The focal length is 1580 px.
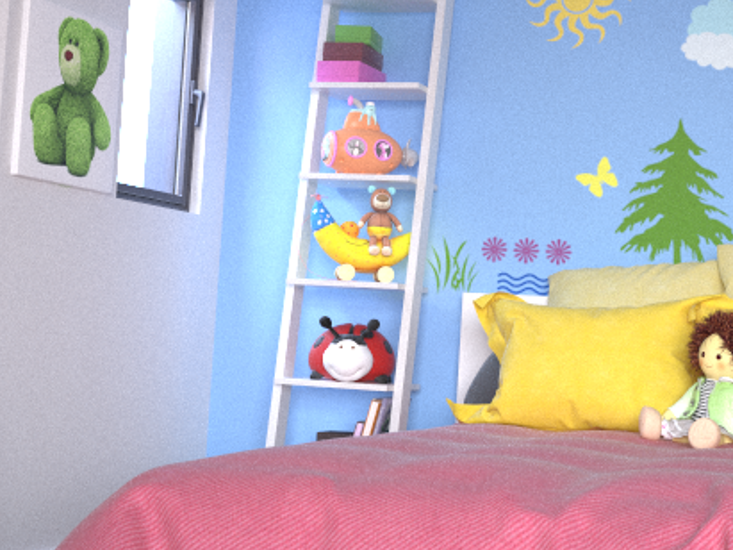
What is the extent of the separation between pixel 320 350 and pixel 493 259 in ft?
1.90

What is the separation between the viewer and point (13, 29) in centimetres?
385

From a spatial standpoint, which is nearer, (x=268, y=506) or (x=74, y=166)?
(x=268, y=506)

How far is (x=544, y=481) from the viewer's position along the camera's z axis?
259 centimetres

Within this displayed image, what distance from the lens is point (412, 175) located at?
4719 mm

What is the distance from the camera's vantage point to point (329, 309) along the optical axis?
4.79 meters

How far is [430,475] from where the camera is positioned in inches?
103

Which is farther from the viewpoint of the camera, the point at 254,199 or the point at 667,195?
the point at 254,199

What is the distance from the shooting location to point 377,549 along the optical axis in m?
2.43

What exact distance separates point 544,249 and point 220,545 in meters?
2.24

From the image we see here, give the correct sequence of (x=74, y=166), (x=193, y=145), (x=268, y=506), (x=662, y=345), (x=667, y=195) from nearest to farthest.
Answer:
(x=268, y=506) < (x=662, y=345) < (x=74, y=166) < (x=667, y=195) < (x=193, y=145)

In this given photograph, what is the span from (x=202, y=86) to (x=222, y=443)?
1091 millimetres

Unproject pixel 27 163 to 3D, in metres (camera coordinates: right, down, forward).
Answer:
(-0.82, -0.27, 3.90)

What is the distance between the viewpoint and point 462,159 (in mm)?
4667

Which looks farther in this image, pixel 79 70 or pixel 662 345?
pixel 79 70

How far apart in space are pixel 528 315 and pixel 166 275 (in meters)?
1.19

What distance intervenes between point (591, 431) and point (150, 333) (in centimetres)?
144

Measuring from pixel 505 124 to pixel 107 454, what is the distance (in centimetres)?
147

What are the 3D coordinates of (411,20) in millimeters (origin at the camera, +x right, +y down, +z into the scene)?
(135, -768, 4748)

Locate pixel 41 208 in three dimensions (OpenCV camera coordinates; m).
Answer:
(-0.81, -0.17, 4.00)

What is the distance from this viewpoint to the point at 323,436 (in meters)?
4.56

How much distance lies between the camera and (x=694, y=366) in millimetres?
3616

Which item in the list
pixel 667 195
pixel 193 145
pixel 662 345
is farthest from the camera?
pixel 193 145
